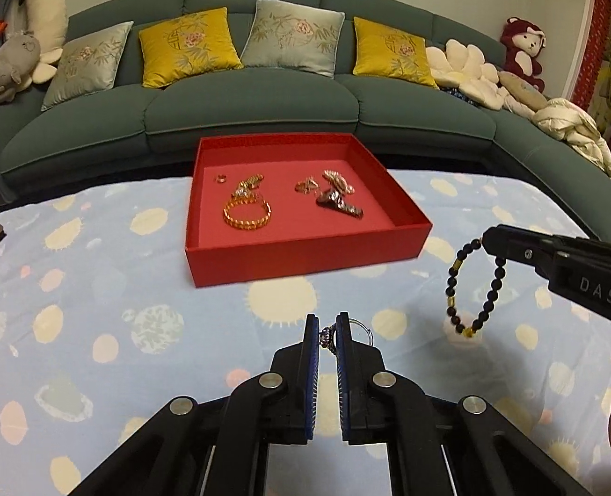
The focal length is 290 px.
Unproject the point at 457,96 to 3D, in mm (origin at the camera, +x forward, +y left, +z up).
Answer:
(1121, -719, 745)

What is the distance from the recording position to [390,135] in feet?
3.082

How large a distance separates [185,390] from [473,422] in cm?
19.8

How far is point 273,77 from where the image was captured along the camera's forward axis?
924 mm

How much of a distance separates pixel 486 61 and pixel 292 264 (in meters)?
2.075

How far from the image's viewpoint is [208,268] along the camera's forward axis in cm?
24.1

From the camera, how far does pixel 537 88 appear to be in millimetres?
1309

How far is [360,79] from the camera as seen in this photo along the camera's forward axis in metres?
1.041

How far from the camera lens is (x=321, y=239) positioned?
251mm

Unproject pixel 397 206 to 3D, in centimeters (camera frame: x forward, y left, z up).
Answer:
(33.7, -11.1, 5.1)

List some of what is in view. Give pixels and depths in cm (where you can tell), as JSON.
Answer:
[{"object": "silver ring", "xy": [360, 330]}, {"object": "red tray", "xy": [305, 256], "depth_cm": 26.2}, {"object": "gold bracelet", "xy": [247, 215]}, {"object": "green sofa", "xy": [253, 111], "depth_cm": 80.5}, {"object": "dark clip", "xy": [340, 204], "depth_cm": 35.7}, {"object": "black bead bracelet", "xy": [473, 289]}]

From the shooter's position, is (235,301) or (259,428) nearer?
(259,428)

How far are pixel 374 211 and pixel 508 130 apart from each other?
112.0 centimetres

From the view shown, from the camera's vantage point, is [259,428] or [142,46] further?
[142,46]

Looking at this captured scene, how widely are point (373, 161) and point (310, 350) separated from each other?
337 mm

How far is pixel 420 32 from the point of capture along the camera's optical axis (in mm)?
1237

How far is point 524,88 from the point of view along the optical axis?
1.195m
